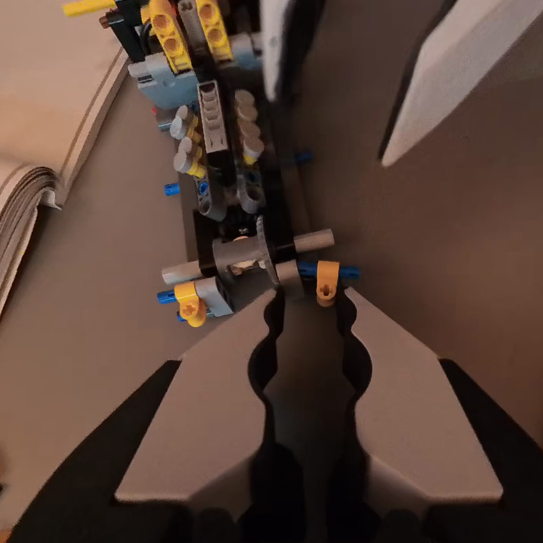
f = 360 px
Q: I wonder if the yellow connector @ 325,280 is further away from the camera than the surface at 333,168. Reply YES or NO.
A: NO
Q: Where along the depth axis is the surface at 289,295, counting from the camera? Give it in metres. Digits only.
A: 0.148
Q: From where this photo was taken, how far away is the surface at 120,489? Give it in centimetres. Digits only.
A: 6.3
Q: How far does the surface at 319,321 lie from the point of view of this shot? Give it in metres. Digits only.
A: 0.153
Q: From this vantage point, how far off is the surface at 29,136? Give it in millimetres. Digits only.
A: 229
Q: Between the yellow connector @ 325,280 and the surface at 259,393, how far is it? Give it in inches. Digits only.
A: 2.3
